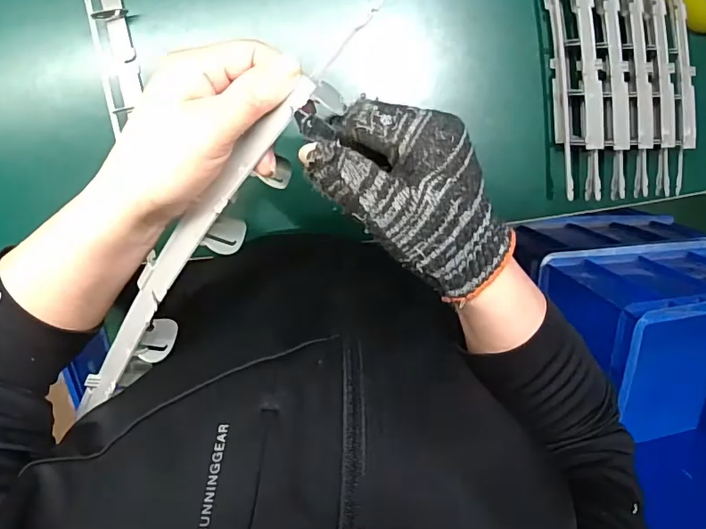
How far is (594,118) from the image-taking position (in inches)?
18.56

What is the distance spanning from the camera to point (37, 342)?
0.28 metres

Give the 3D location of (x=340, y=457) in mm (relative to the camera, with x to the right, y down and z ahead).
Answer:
(-2, 83, 225)

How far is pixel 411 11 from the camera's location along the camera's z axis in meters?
0.48

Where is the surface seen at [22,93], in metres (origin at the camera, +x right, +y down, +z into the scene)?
(-0.319, -0.166, 0.445)

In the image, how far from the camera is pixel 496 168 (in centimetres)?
52.7

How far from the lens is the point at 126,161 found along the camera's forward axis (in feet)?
0.78

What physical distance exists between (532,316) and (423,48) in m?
0.29

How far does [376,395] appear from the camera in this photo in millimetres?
256

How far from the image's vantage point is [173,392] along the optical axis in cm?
25.8

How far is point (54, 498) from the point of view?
20.6 centimetres

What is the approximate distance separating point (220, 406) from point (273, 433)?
0.03 metres

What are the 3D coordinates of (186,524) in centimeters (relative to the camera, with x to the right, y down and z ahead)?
(-5.8, 10.5, 19.2)

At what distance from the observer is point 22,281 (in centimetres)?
26.0

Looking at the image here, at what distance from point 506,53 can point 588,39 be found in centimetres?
8.7

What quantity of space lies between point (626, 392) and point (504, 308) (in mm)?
421
